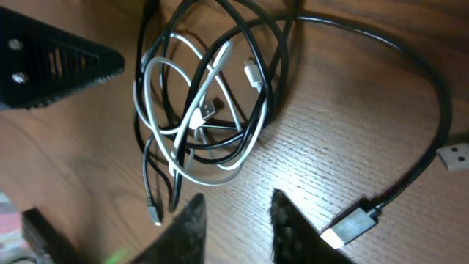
How far must the fingertips go to be at the black USB plug near (357, 220) in cm? Just the number.
10.2
